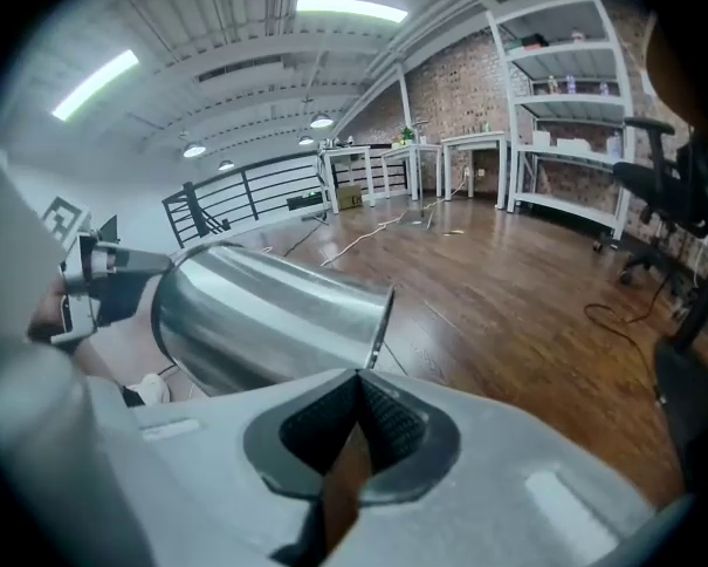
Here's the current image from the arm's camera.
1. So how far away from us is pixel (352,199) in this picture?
About 2.428 m from the camera.
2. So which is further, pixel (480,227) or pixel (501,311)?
Pixel (480,227) is the farther one.
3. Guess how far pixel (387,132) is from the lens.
It's 3.141 m away.
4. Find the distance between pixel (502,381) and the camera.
That's 0.245 m.
